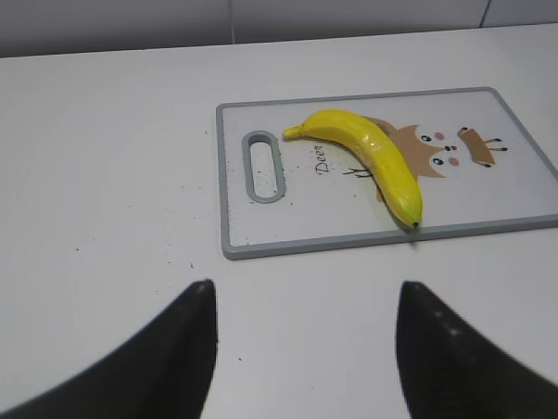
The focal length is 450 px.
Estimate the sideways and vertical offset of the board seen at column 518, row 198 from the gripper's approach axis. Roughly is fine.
22 centimeters to the right; 10 centimeters down.

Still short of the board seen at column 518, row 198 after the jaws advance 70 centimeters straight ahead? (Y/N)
N

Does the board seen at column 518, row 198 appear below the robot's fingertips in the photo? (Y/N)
N.

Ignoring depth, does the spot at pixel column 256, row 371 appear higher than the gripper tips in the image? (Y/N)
N.

